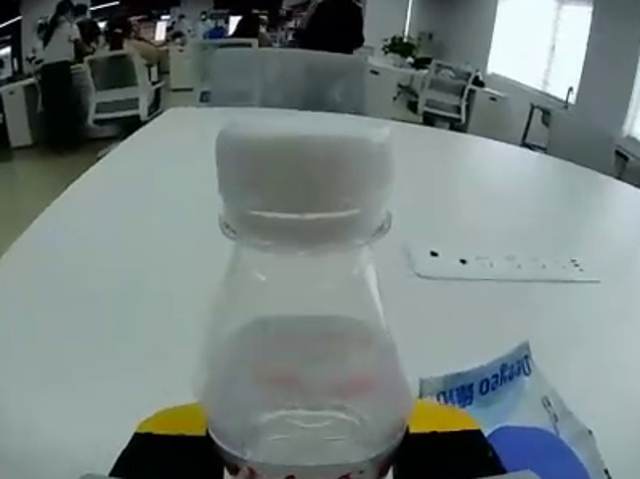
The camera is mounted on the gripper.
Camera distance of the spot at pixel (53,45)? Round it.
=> 1.9m or so.
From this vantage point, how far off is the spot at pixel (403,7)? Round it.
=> The depth is 4.4m.
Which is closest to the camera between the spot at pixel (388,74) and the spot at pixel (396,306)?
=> I'd say the spot at pixel (396,306).
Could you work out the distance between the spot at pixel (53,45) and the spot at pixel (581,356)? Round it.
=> About 3.5m, straight-line.
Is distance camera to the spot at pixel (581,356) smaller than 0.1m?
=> no
